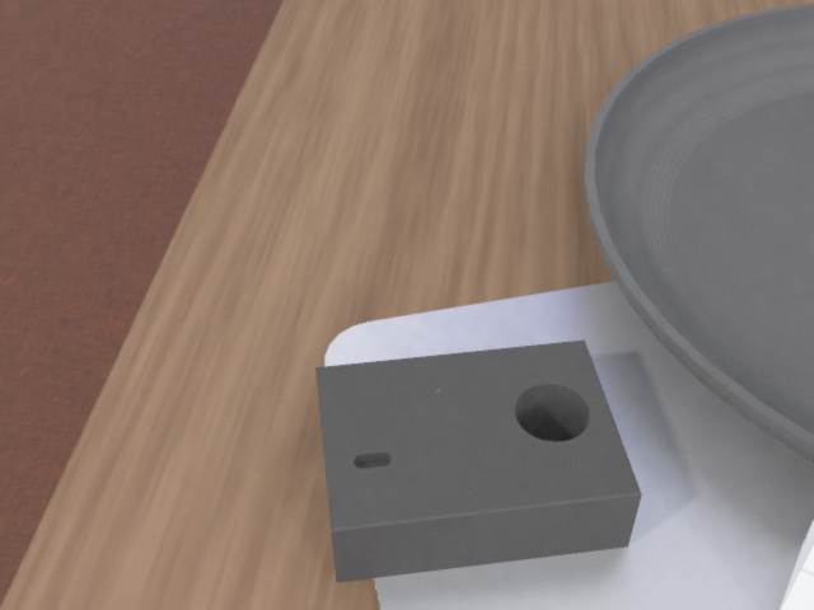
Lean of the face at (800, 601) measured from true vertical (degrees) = 0
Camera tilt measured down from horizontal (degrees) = 44
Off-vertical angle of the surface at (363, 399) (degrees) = 90
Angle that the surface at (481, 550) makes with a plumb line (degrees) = 0
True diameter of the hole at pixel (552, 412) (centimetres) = 2
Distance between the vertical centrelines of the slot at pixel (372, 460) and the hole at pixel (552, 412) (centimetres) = 5
